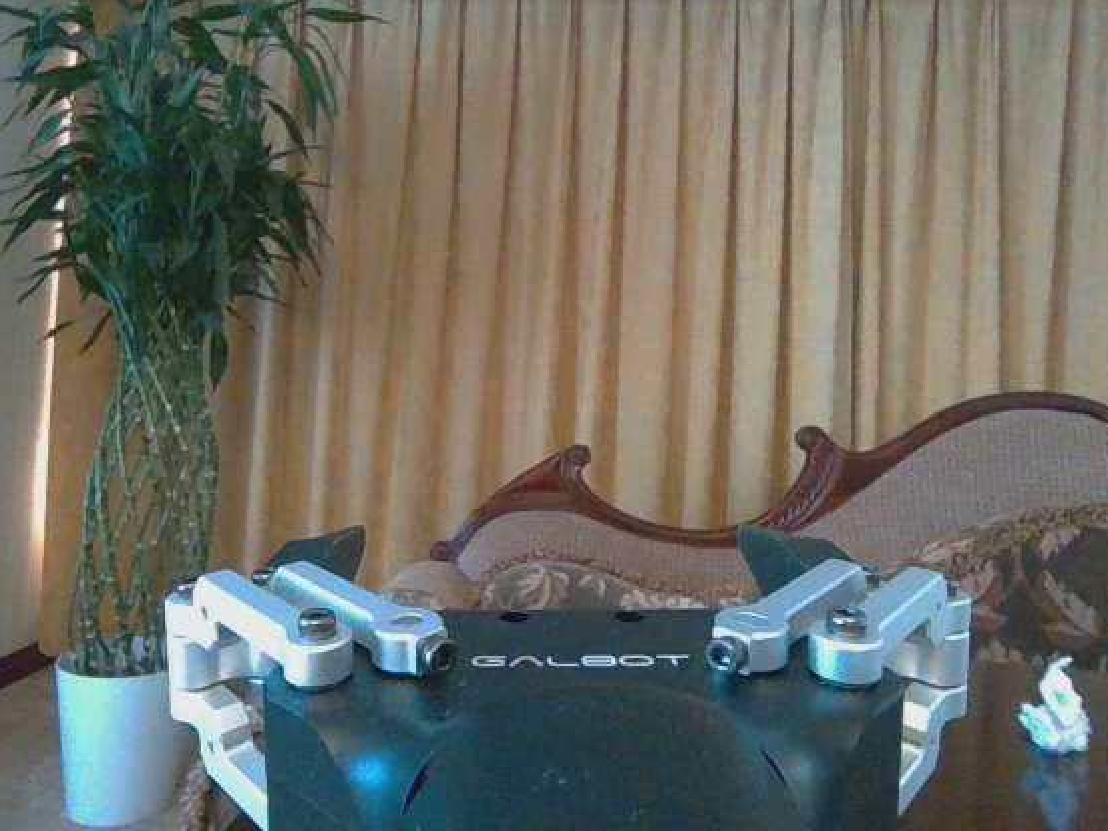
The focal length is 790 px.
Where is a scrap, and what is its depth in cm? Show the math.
Location: (1054, 709)
Edge pixels: (1018, 721), (1083, 700)
Apparent span = √((1083 - 1018)² + (721 - 700)²) = 68 px
True span ≈ 4.5 cm
Distance from the camera = focal length · true span / apparent span = 790 · 4.5 / 68 = 52.3 cm
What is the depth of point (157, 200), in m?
1.785
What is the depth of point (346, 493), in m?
2.519
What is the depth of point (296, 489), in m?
2.526
